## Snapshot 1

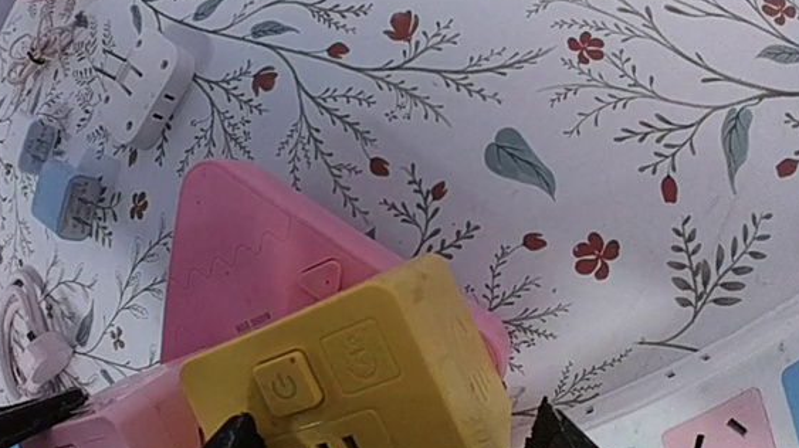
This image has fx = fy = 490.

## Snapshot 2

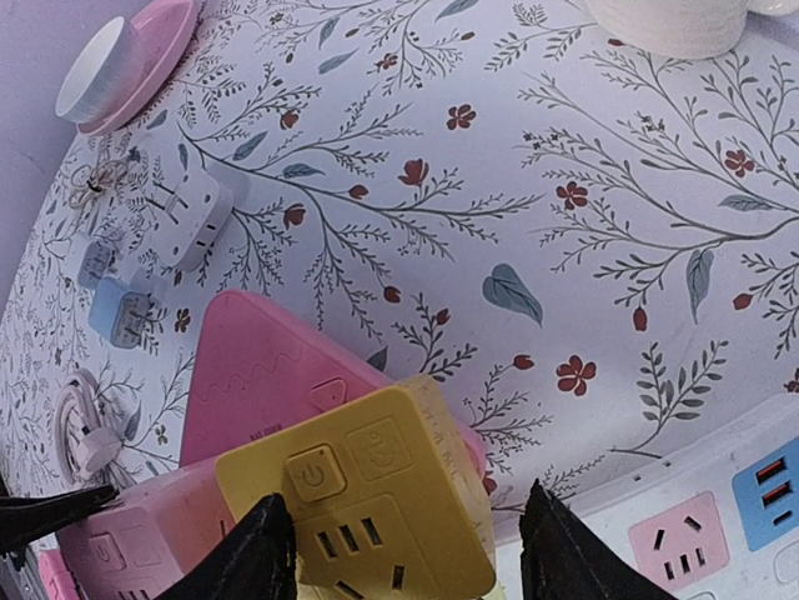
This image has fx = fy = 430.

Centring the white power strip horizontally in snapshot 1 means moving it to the left.
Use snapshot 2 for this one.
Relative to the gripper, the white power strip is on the right.
